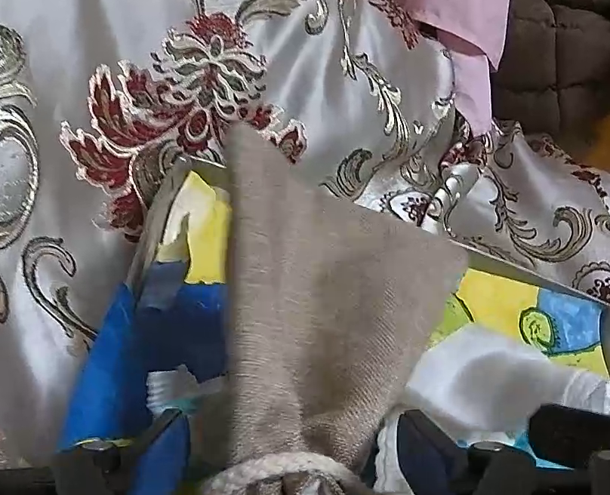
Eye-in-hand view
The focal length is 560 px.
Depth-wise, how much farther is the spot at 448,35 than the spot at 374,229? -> 15.1 inches
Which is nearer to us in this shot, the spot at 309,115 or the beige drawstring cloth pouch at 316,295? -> the beige drawstring cloth pouch at 316,295
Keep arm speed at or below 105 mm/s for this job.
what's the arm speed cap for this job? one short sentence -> The arm speed cap is 105 mm/s.
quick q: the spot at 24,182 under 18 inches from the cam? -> yes
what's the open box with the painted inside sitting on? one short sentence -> The box is sitting on shiny fabric with a floral pattern.
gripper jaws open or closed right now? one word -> Open
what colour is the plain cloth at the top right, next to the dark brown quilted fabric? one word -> Pink
